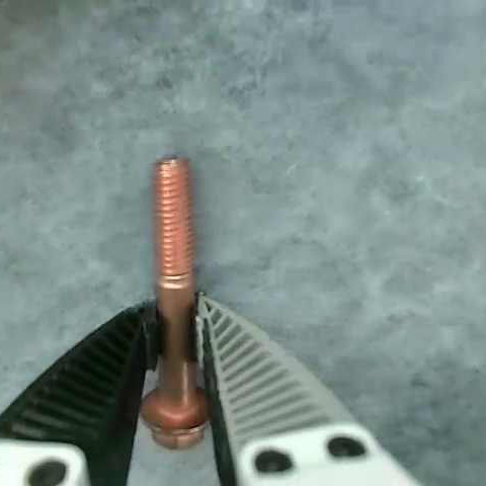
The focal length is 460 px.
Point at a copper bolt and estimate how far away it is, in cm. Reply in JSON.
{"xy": [173, 410], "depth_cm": 12.3}
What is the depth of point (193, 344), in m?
0.12
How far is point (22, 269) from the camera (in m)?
0.12
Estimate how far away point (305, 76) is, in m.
0.10
